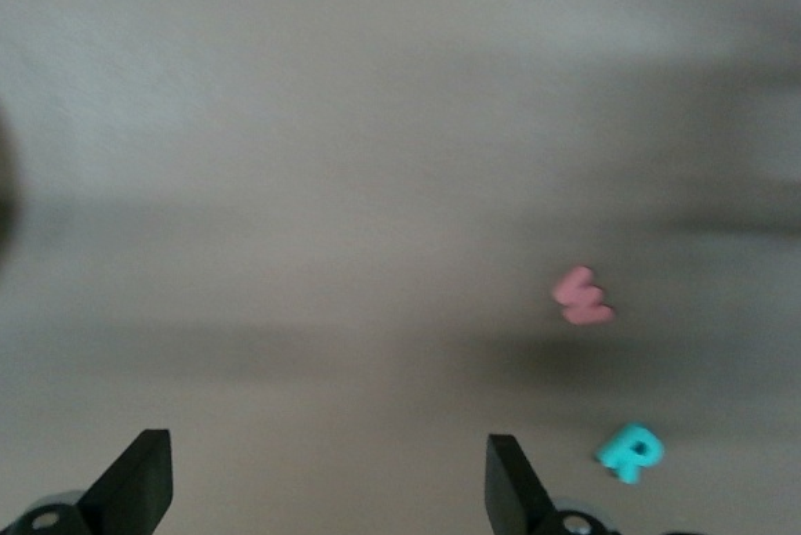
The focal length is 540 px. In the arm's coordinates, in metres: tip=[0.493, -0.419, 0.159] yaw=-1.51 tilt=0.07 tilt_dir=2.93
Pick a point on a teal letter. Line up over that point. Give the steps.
Teal letter: at (631, 449)
Going straight down, the gripper lands at: (351, 317)
Gap right in the image ~ 0.174 m
Gap up in the image ~ -0.088 m
Image right, in the arm's axes = (cos(yaw), sin(yaw)) = (cos(-1.51), sin(-1.51)) = (0.061, -0.998)
Image up, in the arm's axes = (-sin(yaw), cos(yaw)) = (0.998, 0.061)
Move = gap right * image right + gap up * image up = 0.174 * (0.061, -0.998) + (-0.088) * (0.998, 0.061) = (-0.077, -0.179) m
Target = tip + move = (0.493, -0.419) + (-0.077, -0.179) = (0.416, -0.598) m
Distance to move = sqrt((-0.077)**2 + (-0.179)**2) = 0.195 m
Already lined up (within 0.02 m)? 0.195 >= 0.02, so no
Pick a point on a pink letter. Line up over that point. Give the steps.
Pink letter: at (583, 297)
Going straight down, the gripper lands at: (351, 317)
Gap right in the image ~ 0.140 m
Gap up in the image ~ 0.011 m
Image right, in the arm's axes = (cos(yaw), sin(yaw)) = (cos(-1.51), sin(-1.51)) = (0.061, -0.998)
Image up, in the arm's axes = (-sin(yaw), cos(yaw)) = (0.998, 0.061)
Move = gap right * image right + gap up * image up = 0.140 * (0.061, -0.998) + 0.011 * (0.998, 0.061) = (0.020, -0.139) m
Target = tip + move = (0.493, -0.419) + (0.020, -0.139) = (0.513, -0.558) m
Distance to move = sqrt(0.020**2 + (-0.139)**2) = 0.140 m
Already lined up (within 0.02 m)? 0.140 >= 0.02, so no
